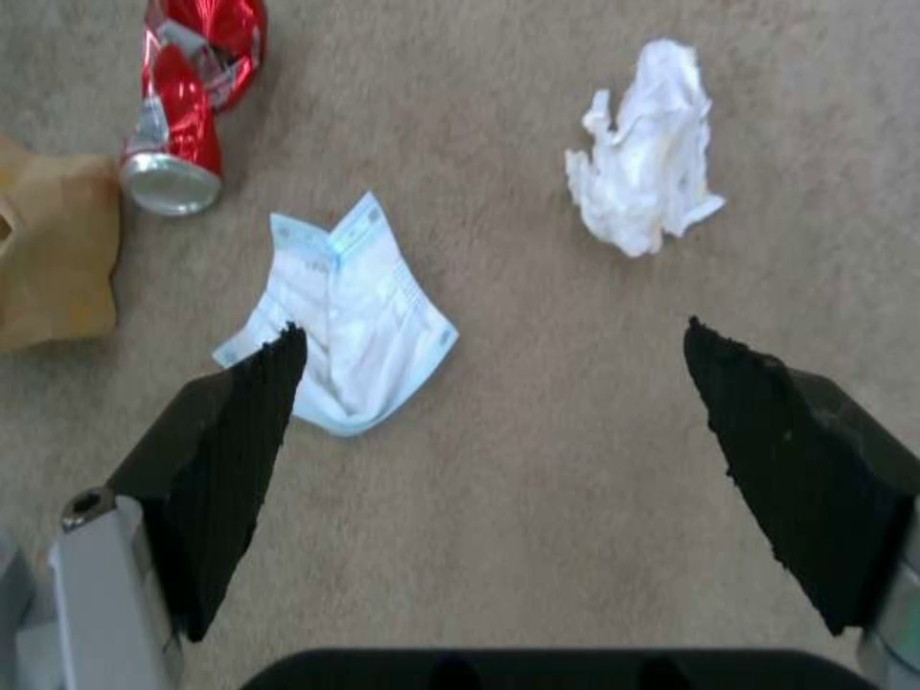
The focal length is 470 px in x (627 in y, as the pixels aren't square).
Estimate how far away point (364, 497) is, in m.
0.272
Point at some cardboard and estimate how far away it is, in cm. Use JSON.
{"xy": [54, 250], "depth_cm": 25.7}
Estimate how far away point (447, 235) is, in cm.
29.6
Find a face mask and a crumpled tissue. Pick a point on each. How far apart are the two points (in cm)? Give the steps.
Face mask: pixel (345, 315), depth ≈ 27.2 cm
Crumpled tissue: pixel (646, 149), depth ≈ 27.5 cm
Offset in the image plane ≈ 19.1 cm
Depth offset = 27.5 - 27.2 = 0.3 cm
Distance = √(offset in the image plane² + depth offset²) = √(19.1² + 0.3²) = 19.1 cm
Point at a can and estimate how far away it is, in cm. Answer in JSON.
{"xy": [193, 105], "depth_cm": 27.0}
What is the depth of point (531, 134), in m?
0.305
